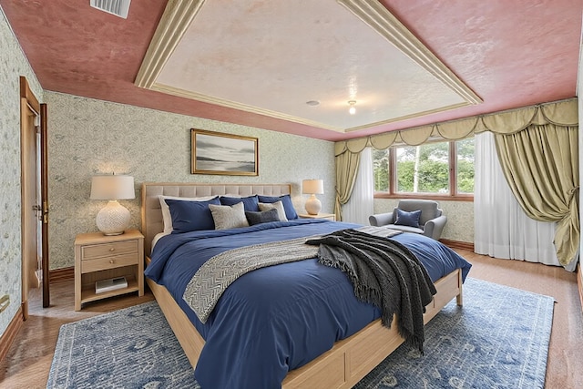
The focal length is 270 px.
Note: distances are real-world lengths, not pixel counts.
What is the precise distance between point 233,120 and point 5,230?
2.94 meters

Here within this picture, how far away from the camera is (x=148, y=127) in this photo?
357 cm

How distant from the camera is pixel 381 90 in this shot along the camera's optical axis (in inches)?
124

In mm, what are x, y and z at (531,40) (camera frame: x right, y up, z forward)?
(1823, 1169, 2043)

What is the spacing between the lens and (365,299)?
5.16 ft

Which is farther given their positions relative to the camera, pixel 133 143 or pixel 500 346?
pixel 133 143

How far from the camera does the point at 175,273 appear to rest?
2.01m

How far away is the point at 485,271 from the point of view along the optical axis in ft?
11.5

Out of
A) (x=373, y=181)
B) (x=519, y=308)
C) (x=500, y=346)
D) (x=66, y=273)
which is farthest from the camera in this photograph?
(x=373, y=181)

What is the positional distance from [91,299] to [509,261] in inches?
209

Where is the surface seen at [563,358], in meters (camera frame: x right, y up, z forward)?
(1.83, -1.10, 1.81)

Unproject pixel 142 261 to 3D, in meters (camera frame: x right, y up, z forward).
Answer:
(-1.60, -0.71, 2.89)

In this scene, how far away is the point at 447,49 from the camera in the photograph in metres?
2.19

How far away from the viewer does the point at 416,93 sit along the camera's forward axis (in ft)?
10.7

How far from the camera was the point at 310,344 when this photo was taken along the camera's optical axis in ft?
4.21

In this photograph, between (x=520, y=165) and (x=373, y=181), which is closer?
(x=520, y=165)

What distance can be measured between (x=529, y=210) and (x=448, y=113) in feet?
5.83

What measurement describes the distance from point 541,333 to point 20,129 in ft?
14.7

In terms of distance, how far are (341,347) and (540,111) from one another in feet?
13.9

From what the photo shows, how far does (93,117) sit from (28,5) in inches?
70.7

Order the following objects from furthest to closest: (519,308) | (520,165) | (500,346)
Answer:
(520,165)
(519,308)
(500,346)

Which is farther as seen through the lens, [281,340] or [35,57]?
[35,57]

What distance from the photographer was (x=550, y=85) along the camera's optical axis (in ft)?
9.63
